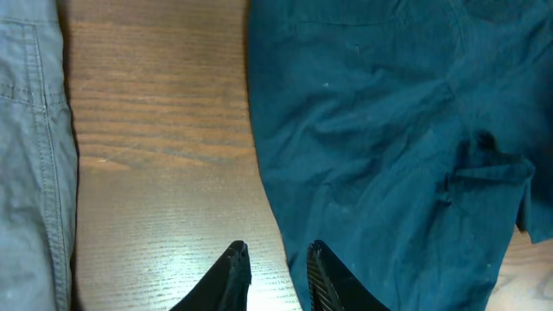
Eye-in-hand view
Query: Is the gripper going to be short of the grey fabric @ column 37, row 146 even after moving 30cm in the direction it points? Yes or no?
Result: no
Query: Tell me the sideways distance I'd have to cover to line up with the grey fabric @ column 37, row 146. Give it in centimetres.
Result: left 19.7cm
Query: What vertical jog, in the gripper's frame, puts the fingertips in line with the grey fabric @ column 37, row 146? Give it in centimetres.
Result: down 2.1cm
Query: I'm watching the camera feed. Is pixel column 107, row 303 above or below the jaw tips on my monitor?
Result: below
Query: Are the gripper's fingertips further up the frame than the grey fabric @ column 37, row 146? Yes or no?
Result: no
